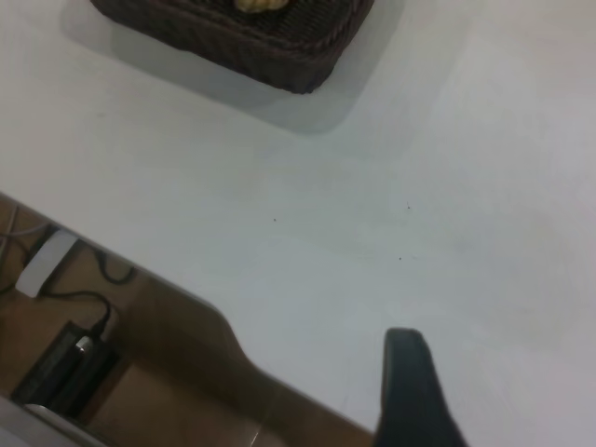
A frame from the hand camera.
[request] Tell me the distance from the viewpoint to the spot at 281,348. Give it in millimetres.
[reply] 418
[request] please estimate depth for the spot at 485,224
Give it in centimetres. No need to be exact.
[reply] 45
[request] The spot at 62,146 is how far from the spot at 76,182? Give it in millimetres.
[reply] 40
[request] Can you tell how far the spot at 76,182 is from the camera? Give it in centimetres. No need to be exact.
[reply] 48
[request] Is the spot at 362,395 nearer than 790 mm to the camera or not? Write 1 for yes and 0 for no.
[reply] 1
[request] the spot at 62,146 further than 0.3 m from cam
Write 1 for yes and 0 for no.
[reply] 1
